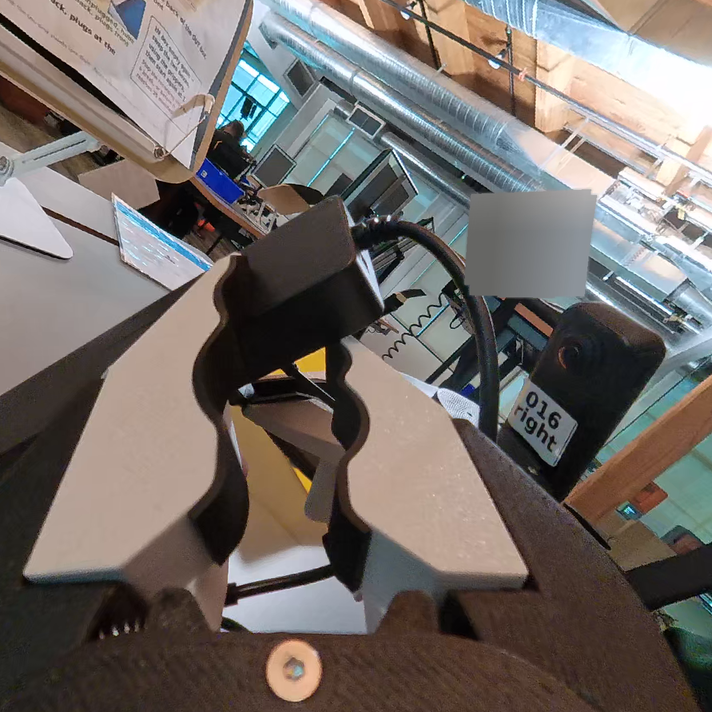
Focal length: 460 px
Q1. Range to the black USB hub at (304, 266)?
Options: 12 centimeters | 7 centimeters | 20 centimeters
A1. 12 centimeters

Q2. Estimate the true distance between the black USB hub at (304, 266) and the spot at (711, 563).
Options: 141 centimeters | 220 centimeters | 91 centimeters | 58 centimeters
A2. 220 centimeters

Q3. Tell me the distance from the viewpoint to the spot at (211, 158).
Options: 189 centimeters | 347 centimeters | 1178 centimeters | 640 centimeters
A3. 347 centimeters

Q4. If I'm looking through this camera, how far away is the spot at (257, 197)?
Options: 700 centimeters | 1051 centimeters | 311 centimeters | 467 centimeters
A4. 311 centimeters

Q5. What is the depth separation between the spot at (83, 564) and the spot at (557, 139), the farther of the two?
Options: 516 centimeters | 1083 centimeters
A5. 516 centimeters

Q6. how far apart the spot at (16, 437) and the spot at (621, 549)
Options: 2140 centimeters | 242 centimeters | 500 centimeters | 1034 centimeters
A6. 500 centimeters

